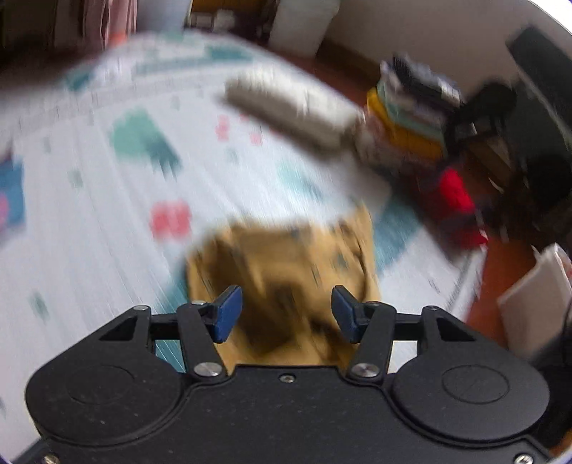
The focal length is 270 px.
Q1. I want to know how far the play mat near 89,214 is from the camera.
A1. ~0.28 m

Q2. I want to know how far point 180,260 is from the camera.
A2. ~0.28 m

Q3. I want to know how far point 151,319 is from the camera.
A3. ~0.08 m

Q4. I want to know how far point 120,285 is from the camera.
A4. ~0.24 m

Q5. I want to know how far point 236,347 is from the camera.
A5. ~0.23 m

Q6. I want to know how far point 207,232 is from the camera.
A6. ~0.32 m

